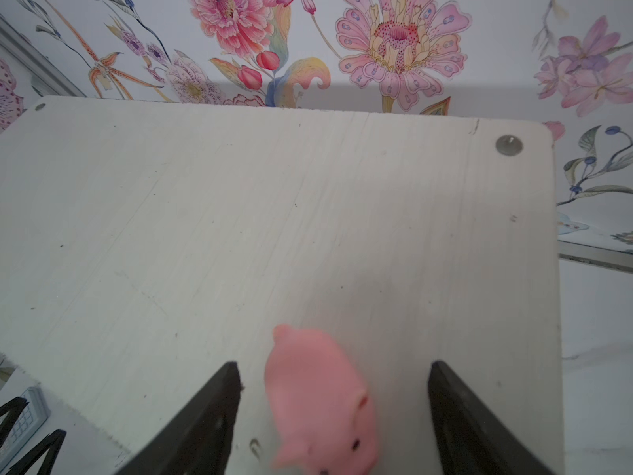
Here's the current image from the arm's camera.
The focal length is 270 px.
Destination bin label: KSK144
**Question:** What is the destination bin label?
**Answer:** KSK144

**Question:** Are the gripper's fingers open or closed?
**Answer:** Open.

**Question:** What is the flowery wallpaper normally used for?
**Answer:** It is used to decorate a wall.

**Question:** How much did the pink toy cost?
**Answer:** Can't tell from the photo.

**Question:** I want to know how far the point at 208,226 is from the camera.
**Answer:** Roughly 16.6 cm.

